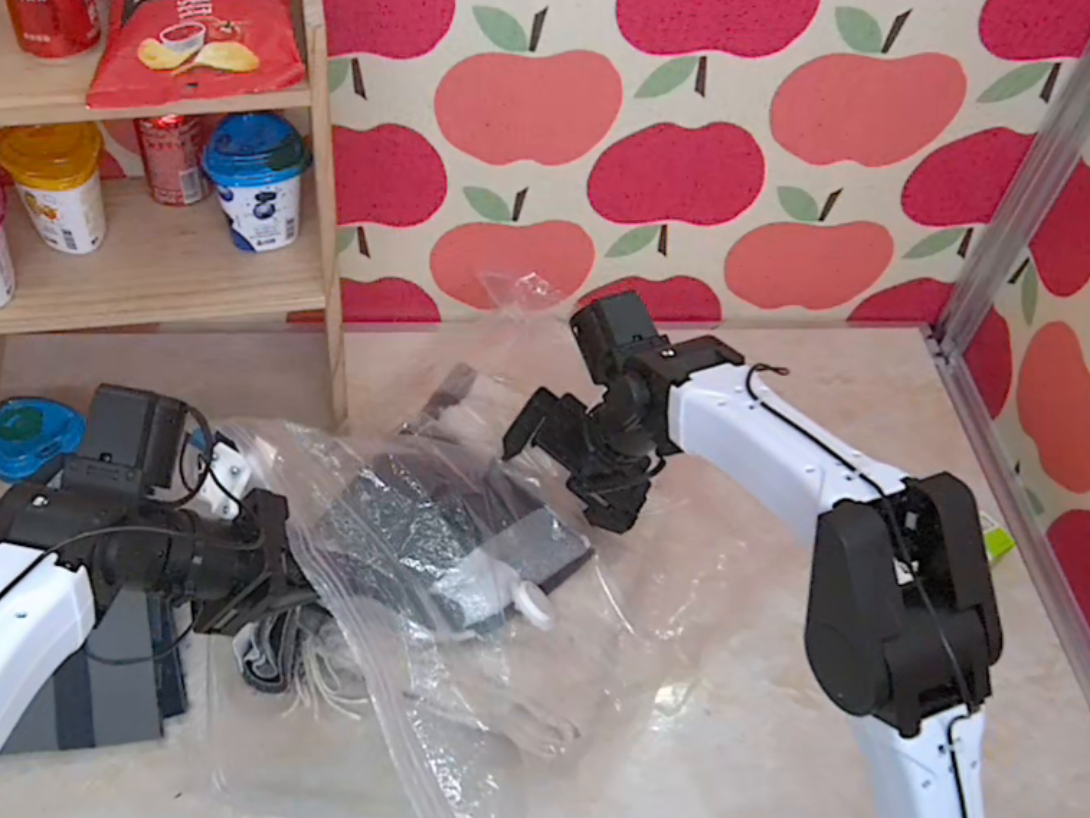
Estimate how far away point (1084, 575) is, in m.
1.07
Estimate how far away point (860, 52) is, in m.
1.01
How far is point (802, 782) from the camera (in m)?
0.91
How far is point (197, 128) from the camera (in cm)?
98.1
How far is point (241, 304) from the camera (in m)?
0.97
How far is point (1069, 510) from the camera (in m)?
1.06
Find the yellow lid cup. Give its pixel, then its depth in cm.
(53, 167), 92.7 cm
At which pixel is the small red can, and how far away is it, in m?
(170, 144), 0.981 m
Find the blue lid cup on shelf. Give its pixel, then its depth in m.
(255, 164), 0.943 m
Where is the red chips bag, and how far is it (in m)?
(226, 28), 0.786 m
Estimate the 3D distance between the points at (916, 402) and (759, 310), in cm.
20.4
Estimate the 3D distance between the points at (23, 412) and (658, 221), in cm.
70.3
